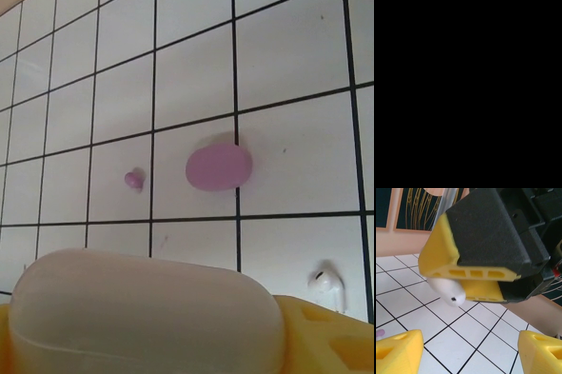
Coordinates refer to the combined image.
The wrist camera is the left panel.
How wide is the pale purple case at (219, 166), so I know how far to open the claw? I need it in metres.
0.042 m
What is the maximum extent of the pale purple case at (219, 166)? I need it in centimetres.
6.1 cm
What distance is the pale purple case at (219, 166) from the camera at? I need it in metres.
0.336 m
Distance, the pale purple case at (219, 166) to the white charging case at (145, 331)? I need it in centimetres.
28.0 cm
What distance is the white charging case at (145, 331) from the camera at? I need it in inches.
2.7 in
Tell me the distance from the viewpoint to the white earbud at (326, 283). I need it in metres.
0.284 m
